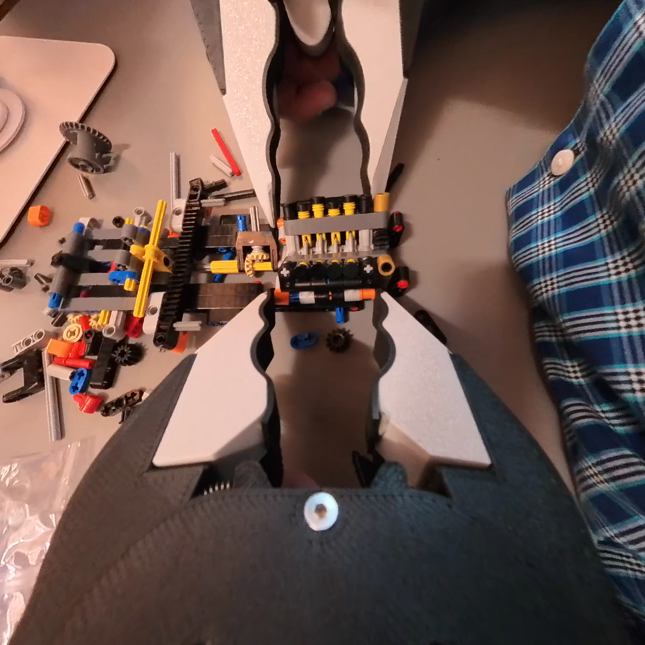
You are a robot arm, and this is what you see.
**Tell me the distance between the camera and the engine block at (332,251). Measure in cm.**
14.2

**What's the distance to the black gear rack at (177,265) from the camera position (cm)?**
15.4

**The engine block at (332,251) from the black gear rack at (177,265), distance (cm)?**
8.8

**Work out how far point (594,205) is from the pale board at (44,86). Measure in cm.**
40.9

